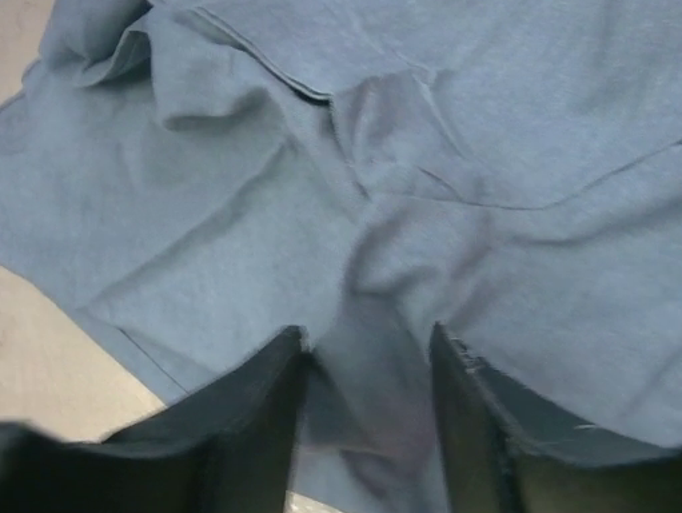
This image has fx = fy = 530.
<question>depth from camera for the cloth at pixel (381, 279)
In cm, please. Answer in a sentence.</question>
<answer>The cloth at pixel (381, 279) lies at roughly 15.1 centimeters from the camera.</answer>
<question>What's the spatial distance between pixel (462, 54) and the cloth at pixel (381, 279)? In cm, please. Answer in a sentence.</question>
<answer>The vector from pixel (462, 54) to the cloth at pixel (381, 279) has a length of 12.0 centimeters.</answer>
<question>Say how far pixel (574, 119) is from pixel (80, 428). In cm, please. Answer in a sentence.</question>
<answer>The actual distance between pixel (574, 119) and pixel (80, 428) is close to 25.9 centimeters.</answer>
<question>what is distance of pixel (489, 79) to the camera
In cm, please. Answer in a sentence.</question>
<answer>In this image, the depth of pixel (489, 79) is roughly 21.2 centimeters.</answer>
<question>Camera distance of pixel (171, 400)? In cm, please. Tell me briefly.</question>
<answer>The image puts pixel (171, 400) at a depth of 23.7 centimeters.</answer>
<question>how far away is pixel (462, 54) from the camera in this shot
In cm, please. Answer in a sentence.</question>
<answer>From where the picture was taken, pixel (462, 54) is about 21.8 centimeters away.</answer>
<question>Need depth of pixel (574, 119) from the camera. In cm, please. Tell me briefly.</question>
<answer>The z-distance from the camera to pixel (574, 119) is 19.1 centimeters.</answer>
